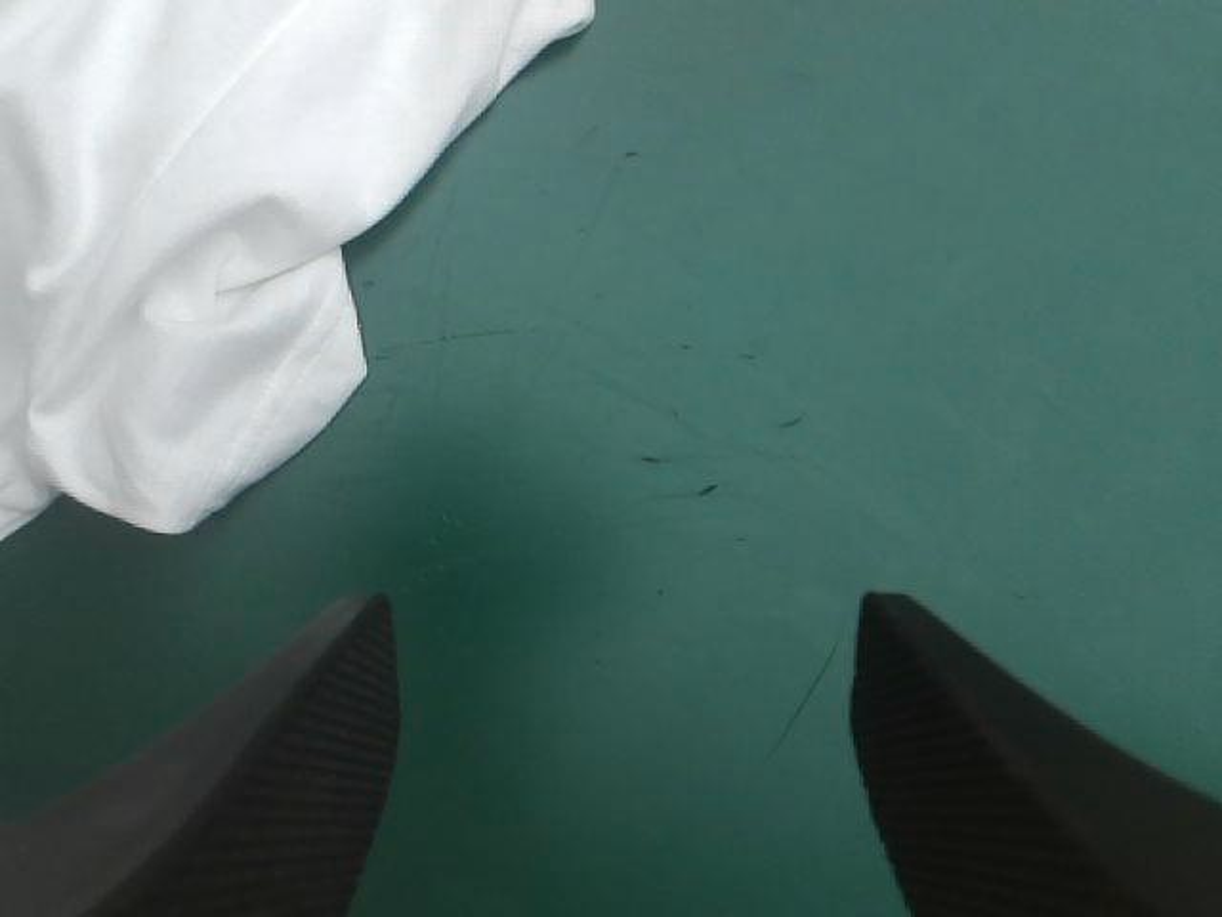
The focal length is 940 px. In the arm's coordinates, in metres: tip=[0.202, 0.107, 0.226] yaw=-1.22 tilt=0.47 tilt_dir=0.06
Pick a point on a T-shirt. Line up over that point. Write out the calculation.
T-shirt: at (197, 148)
Going straight down, the gripper lands at: (536, 568)
Error right in the picture ≈ -0.093 m
Error up in the picture ≈ 0.110 m
Picture right, in the arm's axes = (cos(yaw), sin(yaw)) = (cos(-1.22), sin(-1.22)) = (0.344, -0.939)
Picture up, in the arm's axes = (-sin(yaw), cos(yaw)) = (0.939, 0.344)
Move = error right × picture right + error up × picture up = -0.093 × (0.344, -0.939) + 0.110 × (0.939, 0.344) = (0.071, 0.125) m
Goal = tip + move = (0.202, 0.107) + (0.071, 0.125) = (0.273, 0.232) m
Length of the move = √(0.071² + 0.125²) = 0.144 m
Lined up before the move (within 0.02 m)? 0.144 ≥ 0.02, so no
